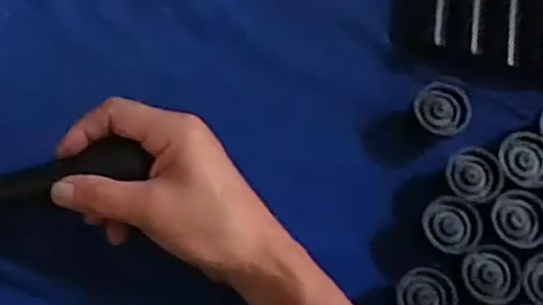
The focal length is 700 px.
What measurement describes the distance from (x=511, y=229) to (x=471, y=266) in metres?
0.032

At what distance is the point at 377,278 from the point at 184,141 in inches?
6.08

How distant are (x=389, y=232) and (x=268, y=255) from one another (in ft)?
0.335

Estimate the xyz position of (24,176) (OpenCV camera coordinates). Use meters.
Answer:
(-0.149, 0.015, 0.408)

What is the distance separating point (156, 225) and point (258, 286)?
0.066 metres

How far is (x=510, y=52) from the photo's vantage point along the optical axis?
0.489 metres

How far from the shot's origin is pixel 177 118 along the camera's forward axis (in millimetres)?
389

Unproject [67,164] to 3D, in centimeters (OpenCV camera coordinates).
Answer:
(-12.1, 0.7, 40.6)

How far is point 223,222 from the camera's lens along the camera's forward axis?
0.376 meters

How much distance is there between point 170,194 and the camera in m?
0.376

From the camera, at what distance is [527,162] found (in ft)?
1.495

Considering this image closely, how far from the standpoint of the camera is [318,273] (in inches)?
15.74

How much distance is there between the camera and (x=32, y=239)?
46.5cm

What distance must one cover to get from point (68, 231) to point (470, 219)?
0.257 meters

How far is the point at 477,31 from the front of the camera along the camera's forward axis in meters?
0.495

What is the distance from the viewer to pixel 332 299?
1.289 ft

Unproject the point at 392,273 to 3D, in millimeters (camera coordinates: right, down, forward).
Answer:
(72, 75, 447)
